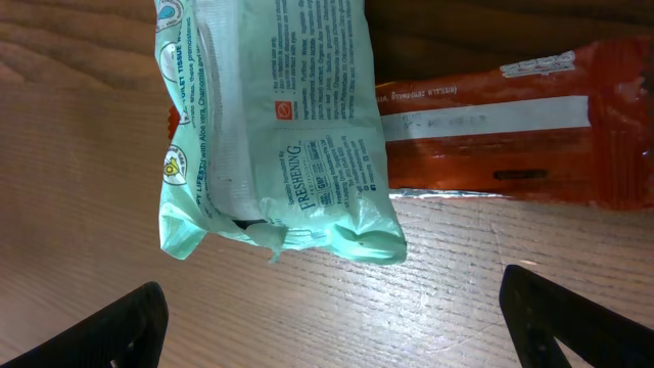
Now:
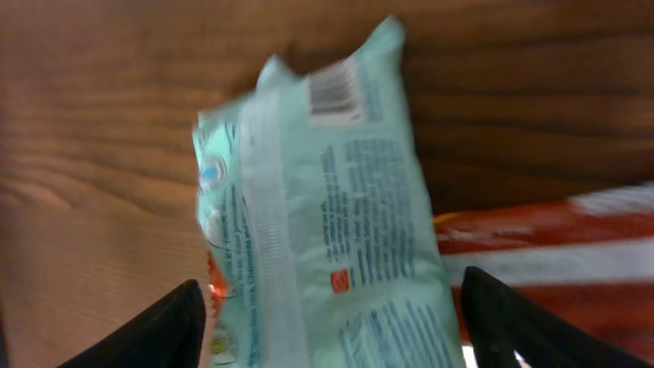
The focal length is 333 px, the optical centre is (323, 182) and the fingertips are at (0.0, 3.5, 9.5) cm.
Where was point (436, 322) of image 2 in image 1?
[365, 152]
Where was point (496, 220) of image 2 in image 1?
[430, 83]
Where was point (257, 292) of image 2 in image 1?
[206, 113]
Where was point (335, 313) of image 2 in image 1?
[277, 136]
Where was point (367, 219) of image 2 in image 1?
[313, 60]
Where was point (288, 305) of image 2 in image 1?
[234, 124]
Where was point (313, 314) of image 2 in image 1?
[256, 132]
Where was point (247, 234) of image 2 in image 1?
[200, 62]
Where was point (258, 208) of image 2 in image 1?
[211, 35]
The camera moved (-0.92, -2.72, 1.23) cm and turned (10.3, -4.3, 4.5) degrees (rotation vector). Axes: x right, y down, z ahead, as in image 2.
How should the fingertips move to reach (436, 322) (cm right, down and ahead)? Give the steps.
Same point in image 1: (365, 152)
Lens distortion: small
Without the rotation = (365, 152) rotated by (-10.3, 4.3, -4.5) degrees = (391, 208)
Shift in y = 208 - 322 = -114 px
Pixels from centre = 208 - 182 = 26 px
Depth = (focal length * move down - pixels from centre * move ahead) / shift = (333 * (-2.72) - 26 * 1.23) / (-114) = (-905.76 - 31.98) / (-114) = -937.74 / (-114) = 8.2 cm
Right of the camera = (x - centre x) * depth / focal length = (436 - 323) * 8.2 / 333 = 2.8 cm
Down from the camera = (y - centre y) * depth / focal length = (322 - 182) * 8.2 / 333 = 3.4 cm
From the fingertips = (right, down, depth) - fingertips = (2.8, 3.4, 8.2) - (0.0, 3.5, 9.5) = (2.8, -0.1, -1.3) cm
If I closed now, would that point be between the fingertips? maybe
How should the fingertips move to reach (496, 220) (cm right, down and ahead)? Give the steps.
Same point in image 1: (430, 83)
Lens distortion: small
Without the rotation = (430, 83) rotated by (-10.3, 4.3, -4.5) degrees = (448, 135)
Shift in y = 135 - 220 = -85 px
Pixels from centre = 135 - 182 = -47 px
Depth = (focal length * move down - pixels from centre * move ahead) / shift = (333 * (-2.72) - (-47) * 1.23) / (-85) = (-905.76 - (-57.81)) / (-85) = -847.95 / (-85) = 10.0 cm
Right of the camera = (x - centre x) * depth / focal length = (496 - 323) * 10.0 / 333 = 5.2 cm
Down from the camera = (y - centre y) * depth / focal length = (220 - 182) * 10.0 / 333 = 1.1 cm
From the fingertips = (right, down, depth) - fingertips = (5.2, 1.1, 10.0) - (0.0, 3.5, 9.5) = (5.2, -2.4, 0.5) cm
If I closed now, would that point be between the fingertips? no
